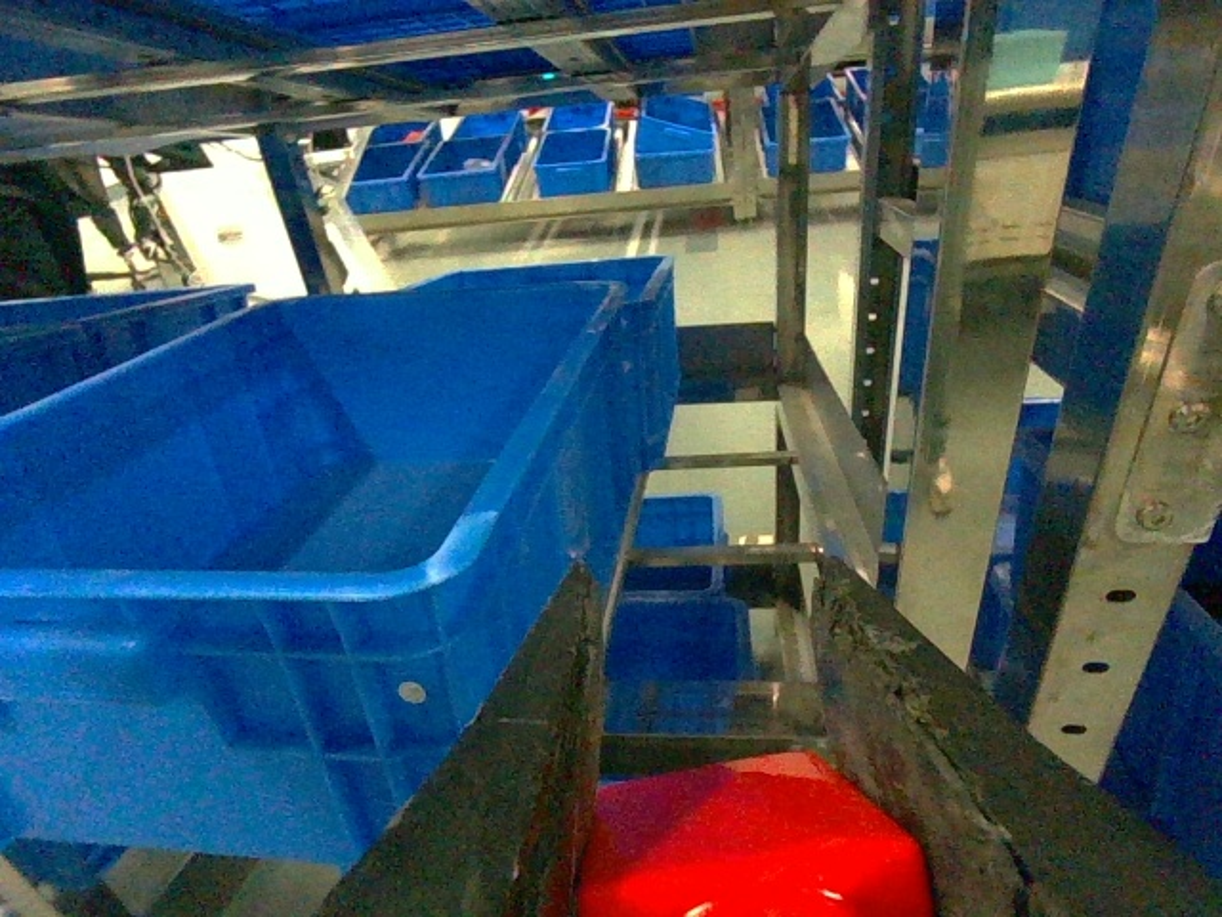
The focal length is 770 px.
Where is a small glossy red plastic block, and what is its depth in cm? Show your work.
Position in the image: (770, 835)
Opposite edges: (592, 834), (905, 834)
Apparent span = 905 - 592 = 313 px
Physical span ≈ 3.1 cm
Distance = focal length · physical span / apparent span = 770 · 3.1 / 313 = 7.6 cm
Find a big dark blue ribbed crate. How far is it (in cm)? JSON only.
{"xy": [291, 533], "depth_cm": 63.1}
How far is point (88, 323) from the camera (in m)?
0.848
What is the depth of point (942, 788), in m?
0.066
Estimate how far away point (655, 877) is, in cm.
7.0
